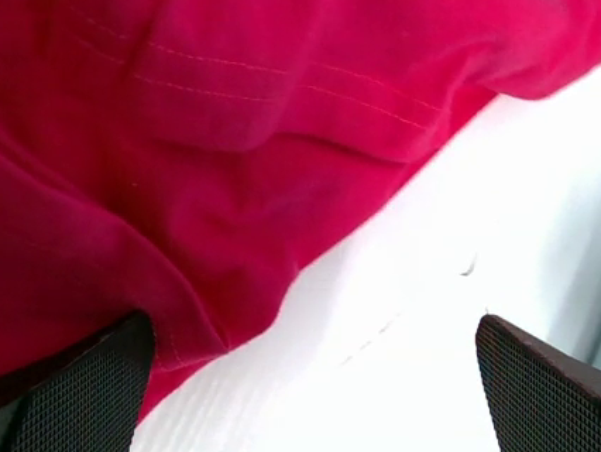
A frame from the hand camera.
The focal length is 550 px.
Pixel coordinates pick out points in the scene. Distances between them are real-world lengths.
range pixel (274,403) to pixel (186,140):
109 millimetres
distant one of pixel (24,86), pixel (274,403):
Pixel (274,403)
pixel (68,331) distance from viewpoint:
127 millimetres
sensor-to-pixel (412,96) distance:
166 millimetres
depth excess of pixel (581,122) over pixel (282,204):
150 millimetres
